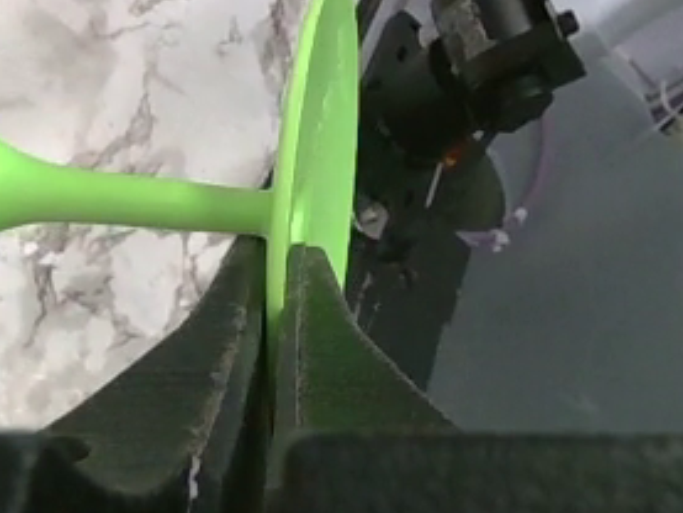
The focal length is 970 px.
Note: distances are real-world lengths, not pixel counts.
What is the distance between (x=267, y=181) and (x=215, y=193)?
0.399 metres

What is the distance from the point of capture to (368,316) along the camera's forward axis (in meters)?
0.553

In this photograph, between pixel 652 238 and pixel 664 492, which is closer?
pixel 664 492

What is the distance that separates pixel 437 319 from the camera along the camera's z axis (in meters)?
0.590

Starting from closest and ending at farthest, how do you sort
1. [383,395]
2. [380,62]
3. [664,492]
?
[664,492] < [383,395] < [380,62]

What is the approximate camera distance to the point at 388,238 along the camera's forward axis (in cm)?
58.4

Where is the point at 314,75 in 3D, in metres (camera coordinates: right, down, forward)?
(-0.004, -0.027, 0.144)

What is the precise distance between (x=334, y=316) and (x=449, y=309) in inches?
19.45

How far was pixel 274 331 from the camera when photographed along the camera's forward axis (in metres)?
0.112

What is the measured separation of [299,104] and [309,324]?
0.128ft

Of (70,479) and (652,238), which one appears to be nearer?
(70,479)

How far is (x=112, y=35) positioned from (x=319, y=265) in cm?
41.6

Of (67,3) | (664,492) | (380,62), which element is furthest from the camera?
(380,62)

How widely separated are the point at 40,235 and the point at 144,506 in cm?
42.1

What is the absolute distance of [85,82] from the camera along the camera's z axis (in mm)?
490

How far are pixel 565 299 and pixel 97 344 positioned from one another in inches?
14.26

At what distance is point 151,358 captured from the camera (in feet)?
0.326

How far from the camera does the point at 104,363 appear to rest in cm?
44.0

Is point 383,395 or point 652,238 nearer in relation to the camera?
point 383,395

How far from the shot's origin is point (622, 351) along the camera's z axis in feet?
2.317

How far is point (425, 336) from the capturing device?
1.897ft

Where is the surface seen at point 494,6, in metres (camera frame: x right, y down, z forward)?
(0.083, -0.137, 0.516)

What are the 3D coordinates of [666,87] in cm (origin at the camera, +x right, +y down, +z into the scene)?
(30.2, -15.8, 88.9)
